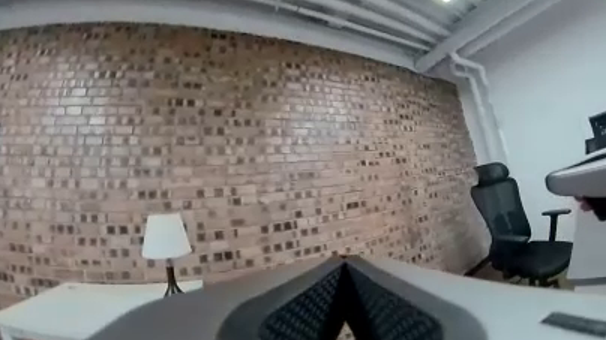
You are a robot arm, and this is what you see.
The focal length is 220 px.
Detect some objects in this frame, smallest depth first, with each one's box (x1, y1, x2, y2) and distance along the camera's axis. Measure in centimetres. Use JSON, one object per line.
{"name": "white table lamp", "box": [142, 213, 192, 297], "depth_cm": 74.1}
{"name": "black office chair", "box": [471, 163, 572, 285], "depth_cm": 146.1}

